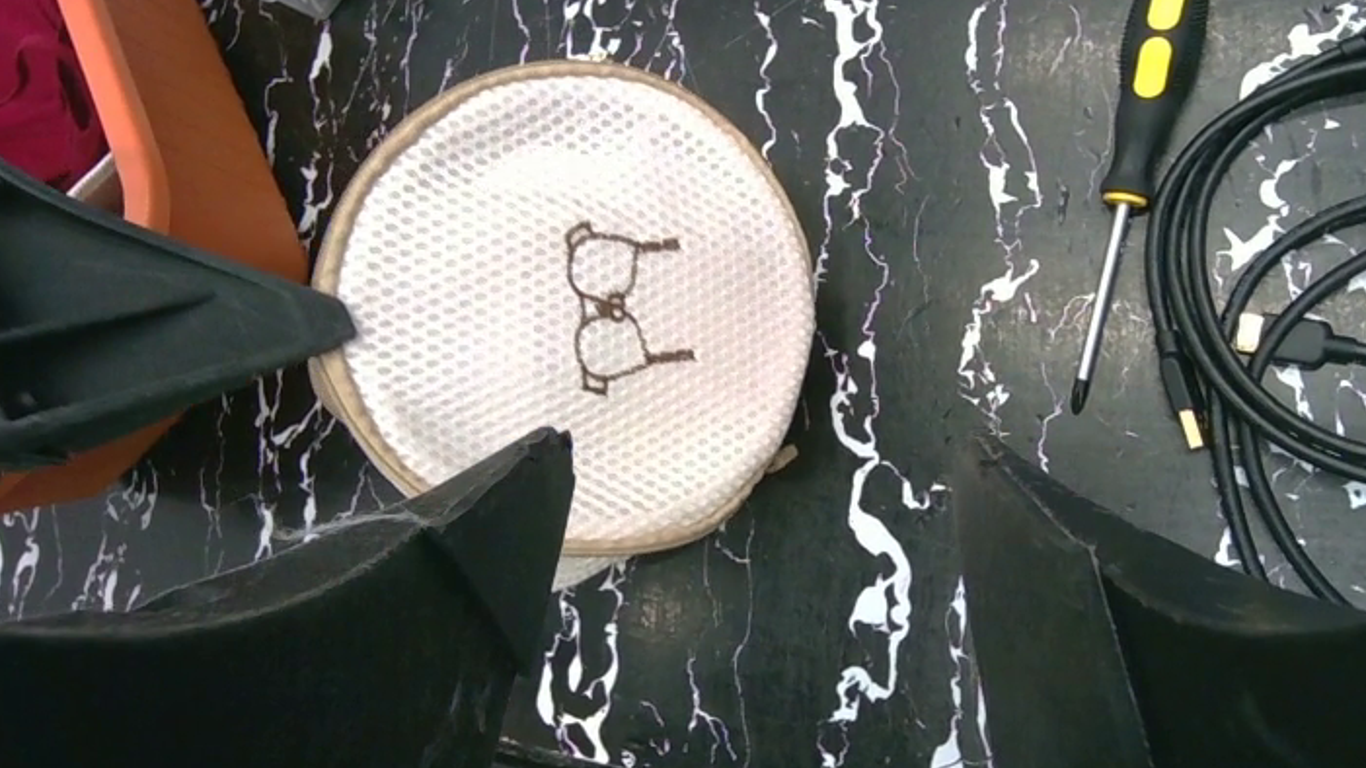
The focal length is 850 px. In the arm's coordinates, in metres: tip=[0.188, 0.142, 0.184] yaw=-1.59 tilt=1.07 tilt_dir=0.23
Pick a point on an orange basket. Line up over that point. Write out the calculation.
Orange basket: at (193, 170)
Going straight down, the gripper lands at: (975, 459)
Gap right in the picture ~ -0.341 m
Gap up in the picture ~ 0.138 m
Picture right, in the arm's axes = (cos(yaw), sin(yaw)) = (cos(-1.59), sin(-1.59)) = (-0.019, -1.000)
Picture up, in the arm's axes = (-sin(yaw), cos(yaw)) = (1.000, -0.019)
Move = gap right * picture right + gap up * picture up = -0.341 * (-0.019, -1.000) + 0.138 * (1.000, -0.019) = (0.144, 0.338) m
Goal = tip + move = (0.188, 0.142) + (0.144, 0.338) = (0.332, 0.480) m
Distance to move = sqrt(0.144**2 + 0.338**2) = 0.367 m
Lined up already (within 0.02 m)? 0.367 >= 0.02, so no
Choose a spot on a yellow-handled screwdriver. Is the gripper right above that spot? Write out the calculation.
Yellow-handled screwdriver: at (1162, 43)
Going straight down, the gripper lands at: (975, 459)
Gap right in the picture ~ 0.073 m
Gap up in the picture ~ 0.134 m
Picture right, in the arm's axes = (cos(yaw), sin(yaw)) = (cos(-1.59), sin(-1.59)) = (-0.019, -1.000)
Picture up, in the arm's axes = (-sin(yaw), cos(yaw)) = (1.000, -0.019)
Move = gap right * picture right + gap up * picture up = 0.073 * (-0.019, -1.000) + 0.134 * (1.000, -0.019) = (0.133, -0.076) m
Goal = tip + move = (0.188, 0.142) + (0.133, -0.076) = (0.321, 0.066) m
Distance to move = sqrt(0.133**2 + (-0.076)**2) = 0.153 m
Lined up (within 0.02 m)? 0.153 >= 0.02, so no
